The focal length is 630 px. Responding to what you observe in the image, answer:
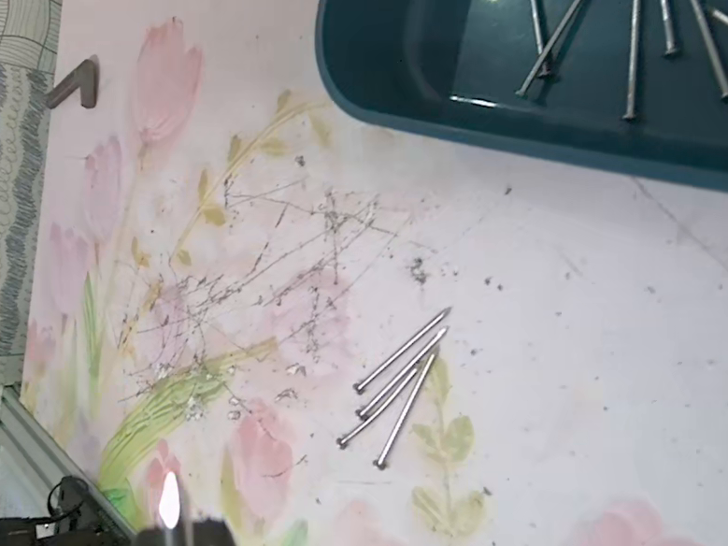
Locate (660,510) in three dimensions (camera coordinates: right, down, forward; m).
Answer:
(0.110, 0.085, 0.307)

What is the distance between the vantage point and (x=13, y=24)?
0.670 metres

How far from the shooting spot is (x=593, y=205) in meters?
0.318

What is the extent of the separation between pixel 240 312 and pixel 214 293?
0.034 meters

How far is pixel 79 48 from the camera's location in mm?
636

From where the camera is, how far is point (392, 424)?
383mm

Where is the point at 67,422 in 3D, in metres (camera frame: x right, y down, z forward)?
(-0.315, 0.153, 0.637)

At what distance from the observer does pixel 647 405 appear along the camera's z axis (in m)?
0.309

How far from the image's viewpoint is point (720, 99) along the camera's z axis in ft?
0.926

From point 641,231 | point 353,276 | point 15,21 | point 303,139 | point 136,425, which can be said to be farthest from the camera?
point 15,21

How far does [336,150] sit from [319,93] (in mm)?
41

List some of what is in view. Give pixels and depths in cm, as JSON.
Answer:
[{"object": "flowered pink table", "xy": [648, 429], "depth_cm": 30.8}]

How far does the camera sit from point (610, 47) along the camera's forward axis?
30.9cm

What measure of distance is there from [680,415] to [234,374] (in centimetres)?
27.0

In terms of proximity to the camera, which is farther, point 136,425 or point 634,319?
point 136,425

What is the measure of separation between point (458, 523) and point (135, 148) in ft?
1.286

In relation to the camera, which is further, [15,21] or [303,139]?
[15,21]

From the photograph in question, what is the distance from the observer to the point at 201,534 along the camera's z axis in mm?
90
